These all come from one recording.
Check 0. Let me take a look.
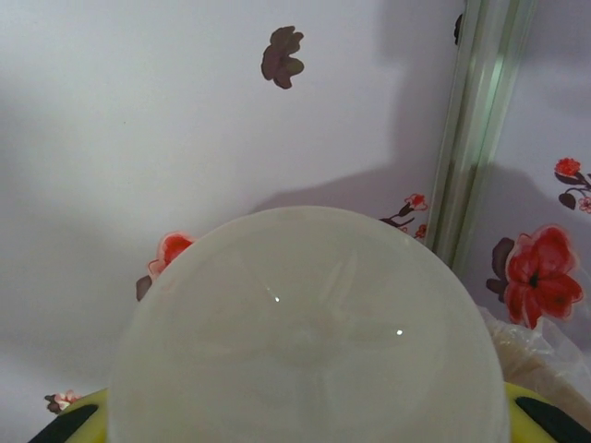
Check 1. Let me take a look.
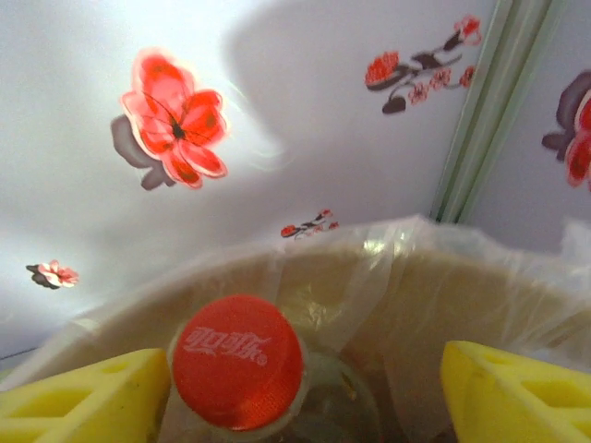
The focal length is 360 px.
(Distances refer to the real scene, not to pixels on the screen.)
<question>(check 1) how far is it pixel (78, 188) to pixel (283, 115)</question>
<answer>I'd say 17.8 cm.</answer>
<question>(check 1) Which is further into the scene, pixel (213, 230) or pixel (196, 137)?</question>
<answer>Pixel (213, 230).</answer>
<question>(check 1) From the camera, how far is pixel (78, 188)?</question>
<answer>I'd estimate 28.9 cm.</answer>
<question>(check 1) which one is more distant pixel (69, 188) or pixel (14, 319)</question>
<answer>The farther one is pixel (14, 319).</answer>
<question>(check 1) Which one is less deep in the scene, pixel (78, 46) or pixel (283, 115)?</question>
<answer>Pixel (78, 46) is nearer.</answer>
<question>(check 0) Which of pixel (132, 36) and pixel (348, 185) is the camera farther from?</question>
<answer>pixel (348, 185)</answer>
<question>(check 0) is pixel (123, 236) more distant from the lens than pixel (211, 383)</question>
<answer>Yes.</answer>
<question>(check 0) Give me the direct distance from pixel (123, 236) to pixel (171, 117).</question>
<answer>Just about 11.2 cm.</answer>
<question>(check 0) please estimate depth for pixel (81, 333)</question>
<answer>I'd say 34.3 cm.</answer>
